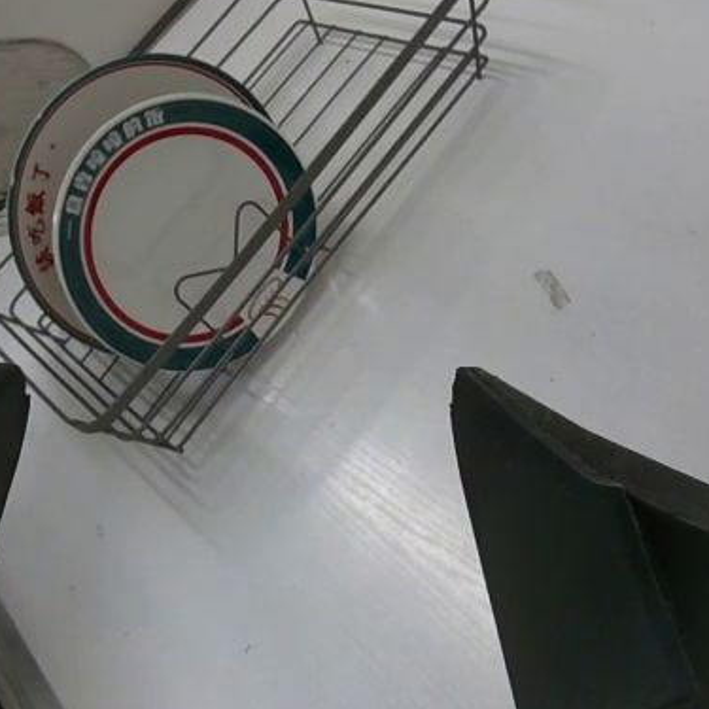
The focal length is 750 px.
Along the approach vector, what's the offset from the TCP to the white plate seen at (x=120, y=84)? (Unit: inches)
Approx. 11.9 inches.
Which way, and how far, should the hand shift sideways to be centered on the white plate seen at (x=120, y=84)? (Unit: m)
About 0.084 meters left, I think.
